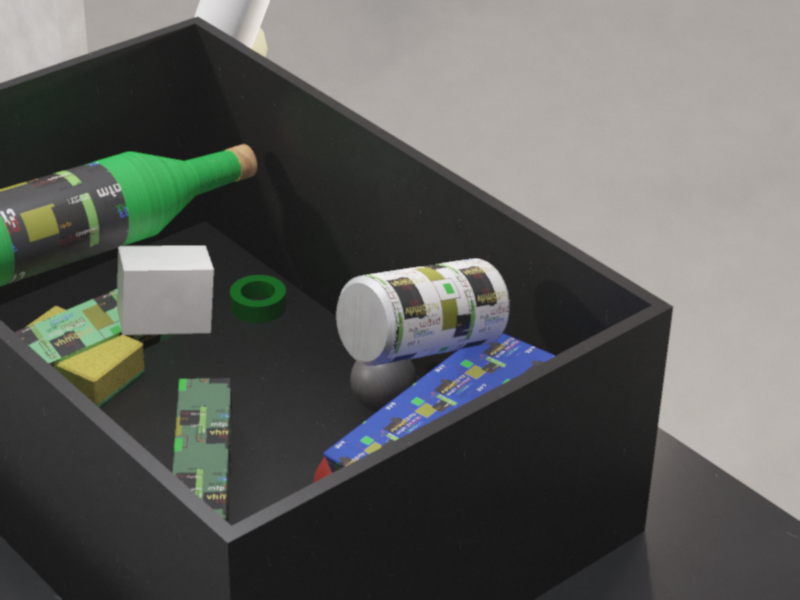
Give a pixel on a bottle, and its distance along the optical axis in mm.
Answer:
(104, 206), 1539 mm

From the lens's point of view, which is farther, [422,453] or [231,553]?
[422,453]

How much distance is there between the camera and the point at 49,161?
5.441ft

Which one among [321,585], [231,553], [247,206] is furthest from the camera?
[247,206]

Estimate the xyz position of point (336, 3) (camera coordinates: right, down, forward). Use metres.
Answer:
(-0.129, -0.603, 3.731)

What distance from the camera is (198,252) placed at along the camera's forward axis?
159.1 cm

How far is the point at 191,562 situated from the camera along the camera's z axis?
117.8 cm

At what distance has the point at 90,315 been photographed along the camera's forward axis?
160.2 cm

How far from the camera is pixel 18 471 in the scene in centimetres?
136.3

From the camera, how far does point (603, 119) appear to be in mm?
3359

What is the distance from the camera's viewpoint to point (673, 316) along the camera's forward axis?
2855mm

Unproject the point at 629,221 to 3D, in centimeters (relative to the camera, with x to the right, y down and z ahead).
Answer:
(38.5, -13.2, 307.7)

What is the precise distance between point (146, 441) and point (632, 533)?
412 mm

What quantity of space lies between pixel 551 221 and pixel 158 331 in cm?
157.8

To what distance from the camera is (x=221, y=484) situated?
143.3cm

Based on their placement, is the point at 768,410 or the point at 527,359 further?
the point at 768,410

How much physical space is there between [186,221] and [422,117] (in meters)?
1.589

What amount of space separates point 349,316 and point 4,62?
67.72 inches
